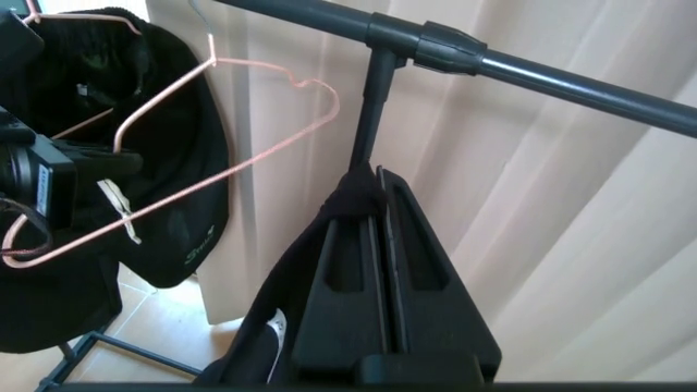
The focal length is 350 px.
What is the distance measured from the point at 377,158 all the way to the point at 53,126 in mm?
480

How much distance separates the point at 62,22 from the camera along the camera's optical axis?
0.40 m

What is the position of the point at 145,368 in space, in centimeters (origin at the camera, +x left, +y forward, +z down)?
(61.7, 108.7, 54.1)

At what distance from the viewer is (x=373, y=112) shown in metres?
0.31

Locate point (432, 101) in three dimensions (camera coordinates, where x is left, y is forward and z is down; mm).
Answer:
(-142, 557, -149)

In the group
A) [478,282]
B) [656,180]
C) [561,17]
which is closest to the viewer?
[561,17]

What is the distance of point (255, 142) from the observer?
691 millimetres

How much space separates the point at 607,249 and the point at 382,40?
0.69 m

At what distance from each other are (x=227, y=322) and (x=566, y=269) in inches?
41.27

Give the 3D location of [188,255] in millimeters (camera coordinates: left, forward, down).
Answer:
(295, 672, 114)

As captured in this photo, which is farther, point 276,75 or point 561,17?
point 276,75

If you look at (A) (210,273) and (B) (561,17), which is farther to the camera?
(A) (210,273)

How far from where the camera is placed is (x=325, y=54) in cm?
53.5

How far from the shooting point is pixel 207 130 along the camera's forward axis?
0.64 metres

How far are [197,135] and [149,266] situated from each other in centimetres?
24.4

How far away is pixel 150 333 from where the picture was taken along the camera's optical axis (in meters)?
1.15

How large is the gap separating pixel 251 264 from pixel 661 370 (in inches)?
44.93

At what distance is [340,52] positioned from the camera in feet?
1.73

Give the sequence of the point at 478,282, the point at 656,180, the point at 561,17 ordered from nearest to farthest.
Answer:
1. the point at 561,17
2. the point at 656,180
3. the point at 478,282

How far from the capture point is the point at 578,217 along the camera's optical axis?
65.6cm

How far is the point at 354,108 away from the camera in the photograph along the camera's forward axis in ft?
1.93

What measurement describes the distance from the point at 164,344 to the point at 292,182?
801 mm
